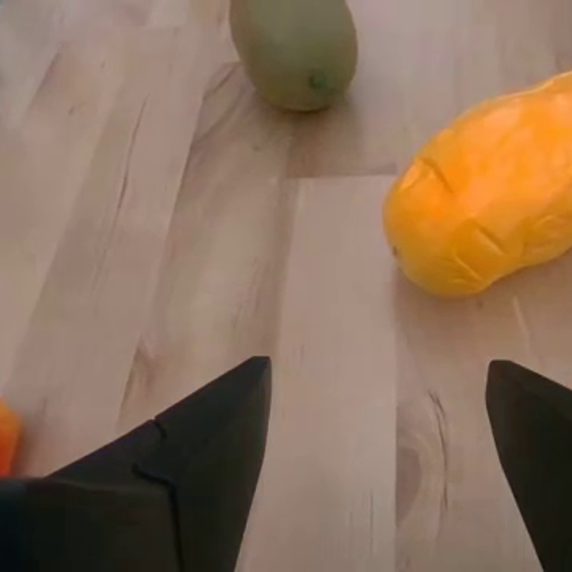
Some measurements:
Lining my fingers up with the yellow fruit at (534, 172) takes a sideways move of 4.3 cm to the right.
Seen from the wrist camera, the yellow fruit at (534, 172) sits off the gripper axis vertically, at 3.6 cm up.
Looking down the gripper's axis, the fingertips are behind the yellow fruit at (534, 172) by 5.1 cm.
